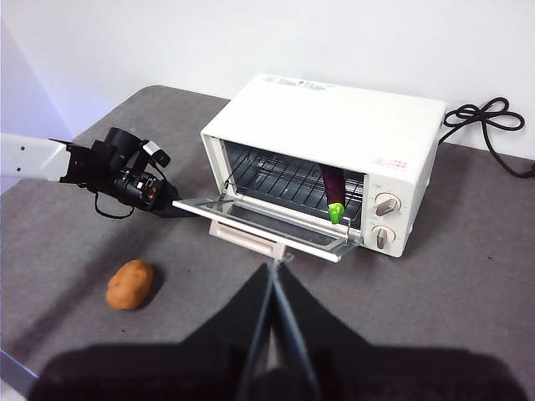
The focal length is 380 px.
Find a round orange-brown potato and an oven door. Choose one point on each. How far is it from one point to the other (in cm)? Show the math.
Round orange-brown potato: at (129, 285), depth ≈ 62.1 cm
Oven door: at (267, 219), depth ≈ 72.4 cm
Offset across the image ≈ 24.7 cm
Depth offset = 72.4 - 62.1 = 10.3 cm
Straight-line distance = sqrt(offset across the image^2 + depth offset^2) = sqrt(24.7^2 + 10.3^2) = 26.8 cm
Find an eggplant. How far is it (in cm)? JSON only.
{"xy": [333, 186], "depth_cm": 60.9}
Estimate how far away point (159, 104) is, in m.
1.103
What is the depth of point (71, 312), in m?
0.656
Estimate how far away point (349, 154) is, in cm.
56.1
